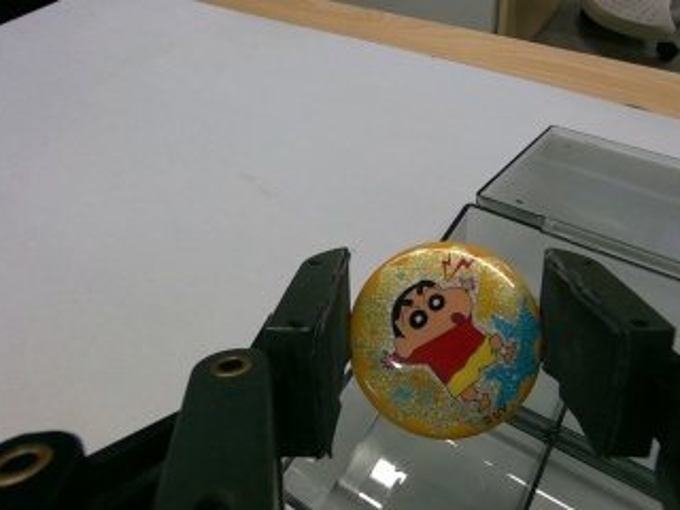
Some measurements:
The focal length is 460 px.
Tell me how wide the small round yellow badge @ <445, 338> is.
approx. 0.038 meters
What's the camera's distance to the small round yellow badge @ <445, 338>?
approx. 0.090 meters
